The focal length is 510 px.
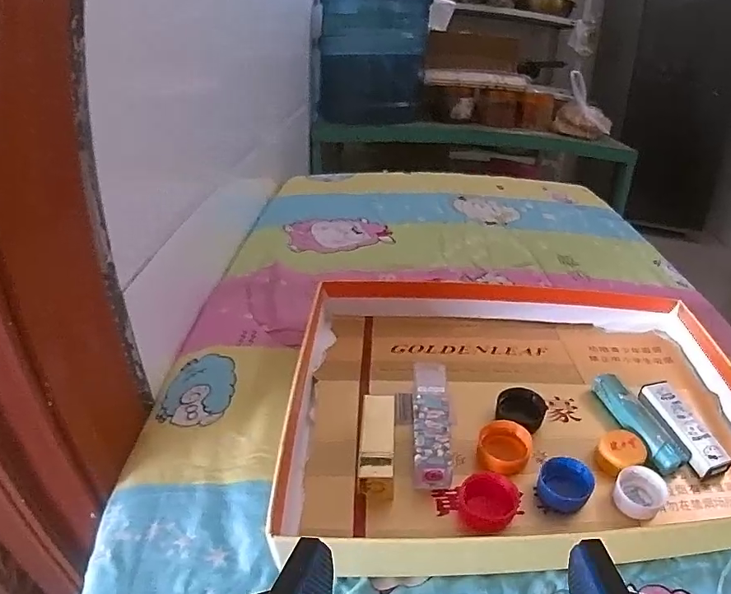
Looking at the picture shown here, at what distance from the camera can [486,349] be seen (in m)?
0.362

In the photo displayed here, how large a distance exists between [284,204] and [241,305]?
0.278 metres

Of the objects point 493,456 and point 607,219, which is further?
point 607,219

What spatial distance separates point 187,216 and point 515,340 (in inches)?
11.29

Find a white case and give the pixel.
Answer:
[686,429]

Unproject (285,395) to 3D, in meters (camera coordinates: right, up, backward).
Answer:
(-0.053, -0.062, -0.323)

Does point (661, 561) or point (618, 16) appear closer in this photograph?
point (661, 561)

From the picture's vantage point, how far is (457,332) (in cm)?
38.1

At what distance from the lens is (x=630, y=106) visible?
6.289ft

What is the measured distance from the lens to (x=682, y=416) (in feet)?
0.898

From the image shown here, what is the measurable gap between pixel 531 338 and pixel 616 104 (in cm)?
207.7

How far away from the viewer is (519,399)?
0.958ft

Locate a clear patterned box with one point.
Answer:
(430, 424)

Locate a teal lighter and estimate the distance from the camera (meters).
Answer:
(628,413), 0.277 meters

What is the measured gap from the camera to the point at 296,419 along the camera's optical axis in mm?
273

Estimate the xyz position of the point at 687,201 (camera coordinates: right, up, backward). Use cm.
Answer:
(152.3, 55.2, -211.1)

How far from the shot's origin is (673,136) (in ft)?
6.435

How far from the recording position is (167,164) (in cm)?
36.5

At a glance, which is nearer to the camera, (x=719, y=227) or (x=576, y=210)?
(x=576, y=210)

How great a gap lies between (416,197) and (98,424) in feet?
1.711

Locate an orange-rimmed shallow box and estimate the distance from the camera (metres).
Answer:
[291,429], 0.259 metres

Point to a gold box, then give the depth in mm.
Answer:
(376, 448), 253 mm
